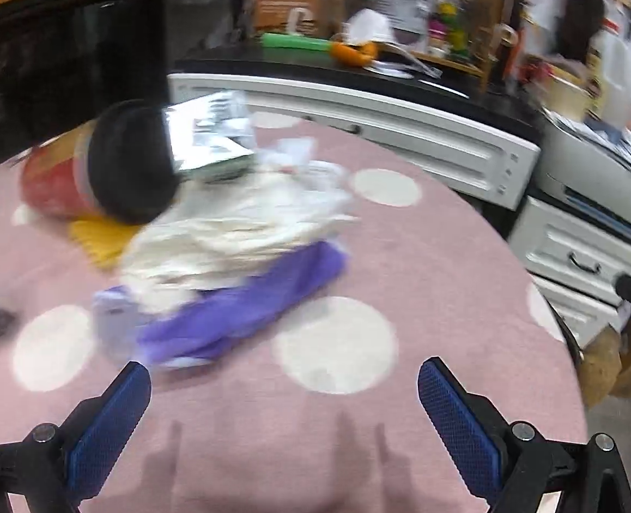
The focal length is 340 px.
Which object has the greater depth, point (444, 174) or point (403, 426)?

point (444, 174)

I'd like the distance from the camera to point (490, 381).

0.179 metres

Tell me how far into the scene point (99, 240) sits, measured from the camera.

0.210 metres

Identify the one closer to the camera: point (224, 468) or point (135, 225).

point (224, 468)

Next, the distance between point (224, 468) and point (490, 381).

0.161 metres

